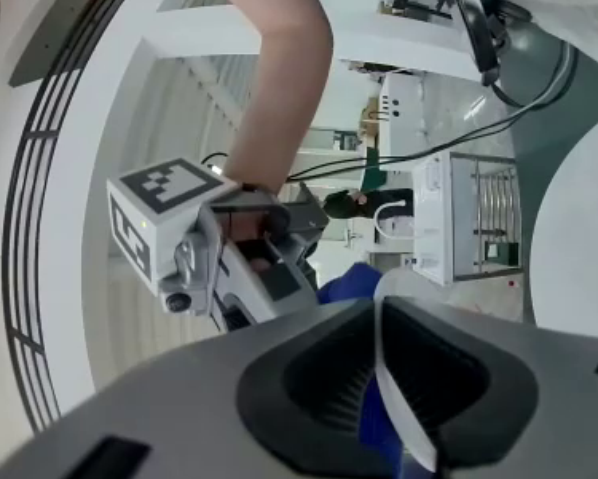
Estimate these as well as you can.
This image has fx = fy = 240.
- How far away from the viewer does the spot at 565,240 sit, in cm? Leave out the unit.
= 24.7
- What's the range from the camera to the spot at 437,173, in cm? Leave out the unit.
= 103.3
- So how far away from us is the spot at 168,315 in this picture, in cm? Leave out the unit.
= 246.3
